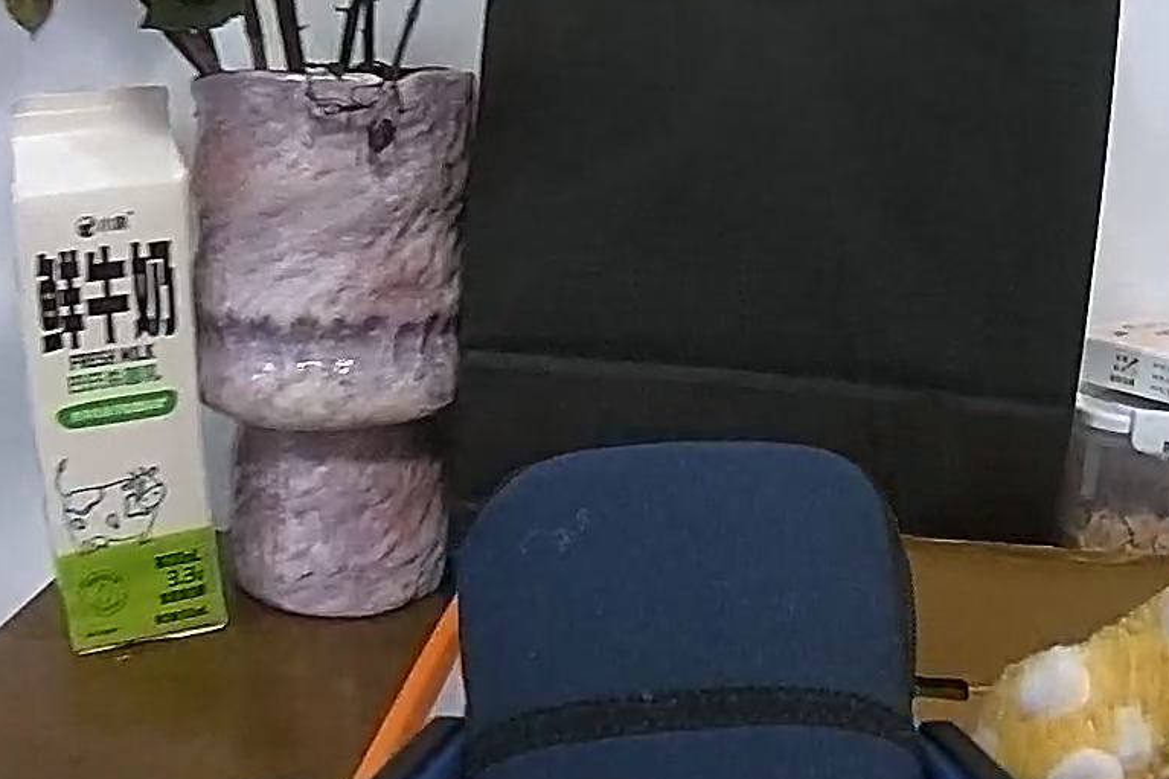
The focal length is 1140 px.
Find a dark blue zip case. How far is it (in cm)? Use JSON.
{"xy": [682, 668], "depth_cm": 13.8}
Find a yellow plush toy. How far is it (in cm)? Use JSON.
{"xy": [1134, 682], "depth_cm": 31.2}
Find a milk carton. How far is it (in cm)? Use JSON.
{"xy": [118, 362], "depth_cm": 41.2}
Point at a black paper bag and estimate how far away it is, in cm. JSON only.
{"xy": [788, 195], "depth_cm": 43.5}
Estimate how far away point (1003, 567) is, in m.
0.45
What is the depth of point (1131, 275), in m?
0.55
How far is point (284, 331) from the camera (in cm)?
43.5
